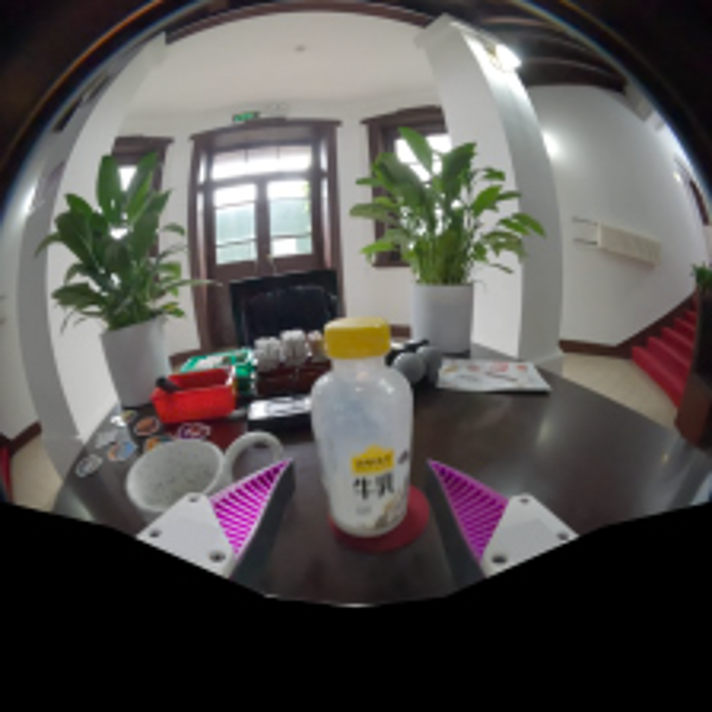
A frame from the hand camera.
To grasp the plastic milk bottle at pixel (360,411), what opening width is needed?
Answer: Approximately 5.9 cm.
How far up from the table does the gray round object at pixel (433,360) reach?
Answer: Approximately 5.8 cm.
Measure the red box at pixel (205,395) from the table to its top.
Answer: Approximately 5.5 cm.
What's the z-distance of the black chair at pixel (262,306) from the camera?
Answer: Approximately 92.8 cm.
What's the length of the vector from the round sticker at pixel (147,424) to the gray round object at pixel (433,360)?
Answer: Approximately 50.7 cm.
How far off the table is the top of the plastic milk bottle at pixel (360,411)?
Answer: Approximately 17.1 cm.
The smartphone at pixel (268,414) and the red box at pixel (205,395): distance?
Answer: Approximately 11.0 cm.
